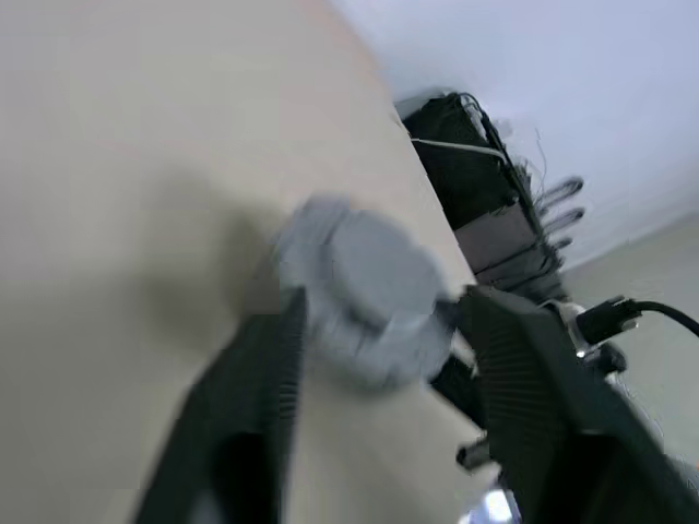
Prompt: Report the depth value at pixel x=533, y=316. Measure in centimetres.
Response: 8 centimetres.

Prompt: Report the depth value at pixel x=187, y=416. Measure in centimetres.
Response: 7 centimetres.

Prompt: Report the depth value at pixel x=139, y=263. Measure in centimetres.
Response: 15 centimetres.

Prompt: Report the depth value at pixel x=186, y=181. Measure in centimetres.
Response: 19 centimetres.

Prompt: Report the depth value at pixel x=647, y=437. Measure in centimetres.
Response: 7 centimetres.

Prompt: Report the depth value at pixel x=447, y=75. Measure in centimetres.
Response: 86 centimetres.

